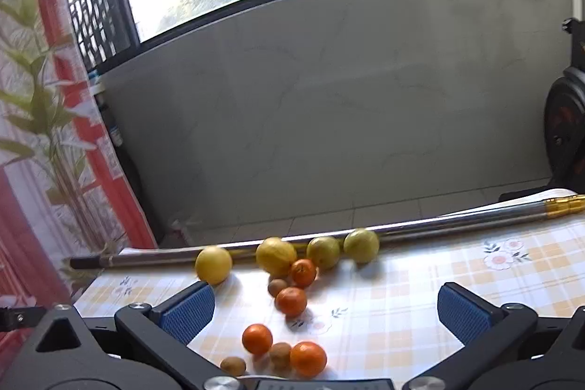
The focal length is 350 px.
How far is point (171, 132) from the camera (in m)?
1.575
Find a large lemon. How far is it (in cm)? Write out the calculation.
Position in the image: (213, 265)
Opposite edges: (197, 257), (229, 272)
Size in pixels = √((229 − 197)² + (272 − 257)²) = 35 px
Real size ≈ 5.4 cm
Depth = focal length × real size ÷ size in pixels = 350 × 5.4 ÷ 35 = 54.0 cm
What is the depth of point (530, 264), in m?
0.373
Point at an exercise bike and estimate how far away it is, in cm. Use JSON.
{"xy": [580, 154], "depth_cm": 92.1}
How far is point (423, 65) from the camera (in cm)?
126.8
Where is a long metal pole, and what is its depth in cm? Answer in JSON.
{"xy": [470, 220], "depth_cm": 46.6}
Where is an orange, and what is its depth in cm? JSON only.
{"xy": [307, 356], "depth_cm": 32.1}
